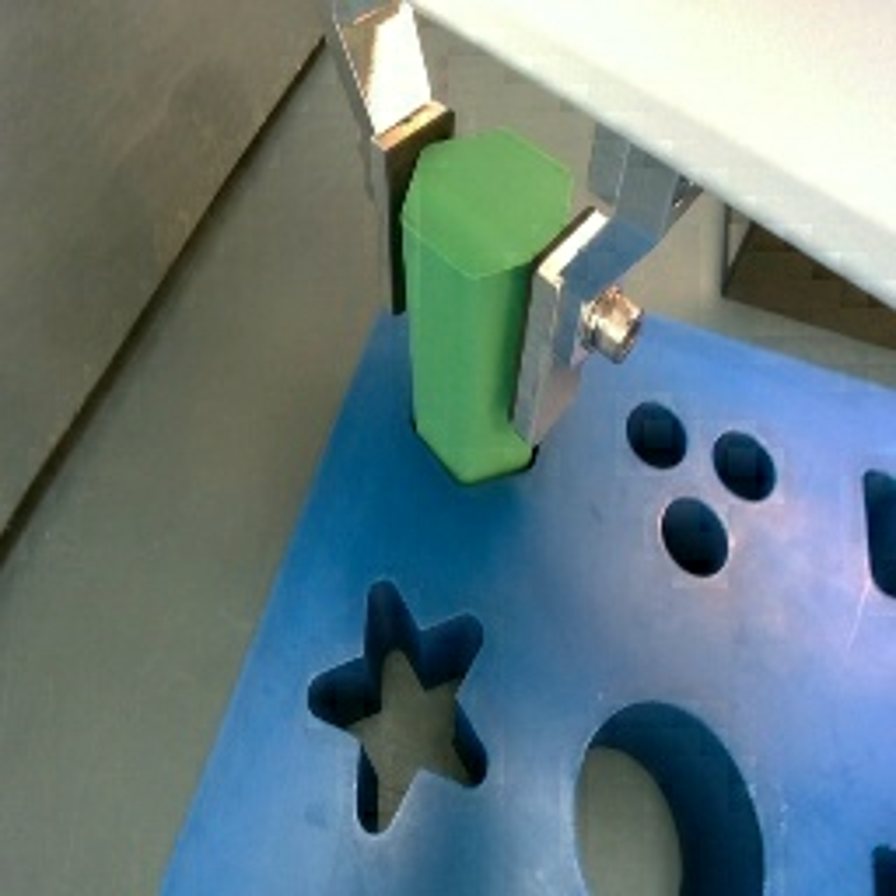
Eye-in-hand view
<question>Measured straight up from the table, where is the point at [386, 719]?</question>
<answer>Measured up from the table, the point at [386, 719] is at 0.0 cm.</answer>
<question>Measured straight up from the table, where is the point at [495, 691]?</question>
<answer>The point at [495, 691] is 4.9 cm above the table.</answer>
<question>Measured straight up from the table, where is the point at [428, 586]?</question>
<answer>The point at [428, 586] is 4.9 cm above the table.</answer>
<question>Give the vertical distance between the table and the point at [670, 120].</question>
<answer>Measured up from the table, the point at [670, 120] is at 14.7 cm.</answer>
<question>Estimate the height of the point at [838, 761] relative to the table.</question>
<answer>The point at [838, 761] is 4.9 cm above the table.</answer>
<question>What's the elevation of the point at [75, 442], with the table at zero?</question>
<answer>The point at [75, 442] is 0.0 cm above the table.</answer>
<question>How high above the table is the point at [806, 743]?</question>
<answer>Relative to the table, the height of the point at [806, 743] is 4.9 cm.</answer>
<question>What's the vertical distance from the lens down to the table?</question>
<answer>The camera is 19.0 cm above the table.</answer>
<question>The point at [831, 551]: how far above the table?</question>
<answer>Relative to the table, the height of the point at [831, 551] is 4.9 cm.</answer>
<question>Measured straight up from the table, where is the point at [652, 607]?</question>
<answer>Relative to the table, the height of the point at [652, 607] is 4.9 cm.</answer>
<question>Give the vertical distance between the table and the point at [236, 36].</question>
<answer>The point at [236, 36] is 3.0 cm above the table.</answer>
